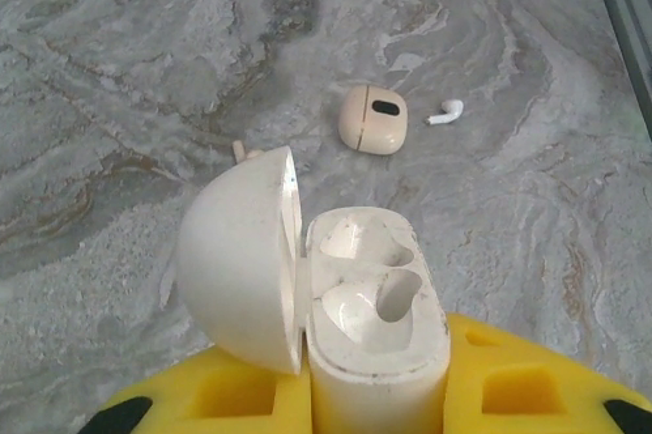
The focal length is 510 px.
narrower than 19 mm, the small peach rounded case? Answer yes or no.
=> no
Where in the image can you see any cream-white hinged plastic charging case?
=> (370,324)
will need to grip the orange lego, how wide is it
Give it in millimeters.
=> I can't answer that: there isn't an orange lego in the photo.
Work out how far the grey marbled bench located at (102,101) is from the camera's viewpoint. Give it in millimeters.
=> About 331 mm from the camera.
